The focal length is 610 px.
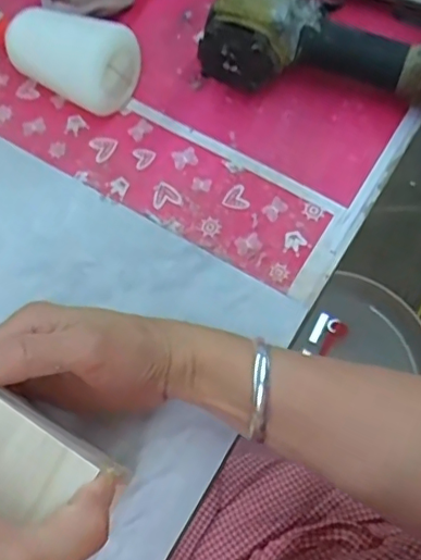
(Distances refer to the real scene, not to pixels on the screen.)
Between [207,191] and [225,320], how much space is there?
0.10 metres

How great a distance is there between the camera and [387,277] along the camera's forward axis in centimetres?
120.5

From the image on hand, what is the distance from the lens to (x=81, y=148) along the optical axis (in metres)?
0.48

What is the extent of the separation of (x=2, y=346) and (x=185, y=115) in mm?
280

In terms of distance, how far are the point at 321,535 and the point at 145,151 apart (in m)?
0.31

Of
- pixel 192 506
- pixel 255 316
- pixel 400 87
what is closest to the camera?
pixel 192 506

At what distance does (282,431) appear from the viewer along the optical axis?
33.7 cm

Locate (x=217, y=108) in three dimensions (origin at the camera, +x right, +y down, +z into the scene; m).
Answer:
(0.005, -0.138, 0.499)

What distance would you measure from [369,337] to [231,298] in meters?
0.43

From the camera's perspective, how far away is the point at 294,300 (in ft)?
1.40

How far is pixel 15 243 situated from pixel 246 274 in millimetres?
167

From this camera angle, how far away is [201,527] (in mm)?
447

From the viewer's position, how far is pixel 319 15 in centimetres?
46.5

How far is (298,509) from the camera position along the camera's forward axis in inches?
17.42

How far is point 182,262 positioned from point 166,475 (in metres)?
0.14

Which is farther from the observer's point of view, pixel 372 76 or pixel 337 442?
pixel 372 76

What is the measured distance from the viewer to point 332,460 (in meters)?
0.33

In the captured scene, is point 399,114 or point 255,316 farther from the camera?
point 399,114

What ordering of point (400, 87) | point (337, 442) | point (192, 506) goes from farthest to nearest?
1. point (400, 87)
2. point (192, 506)
3. point (337, 442)

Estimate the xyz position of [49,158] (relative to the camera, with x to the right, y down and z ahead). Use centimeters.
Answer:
(-12.8, -9.6, 48.1)

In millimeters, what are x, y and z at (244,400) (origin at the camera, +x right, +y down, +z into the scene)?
(18, 67, 341)

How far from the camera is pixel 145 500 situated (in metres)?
0.38

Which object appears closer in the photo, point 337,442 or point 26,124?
point 337,442
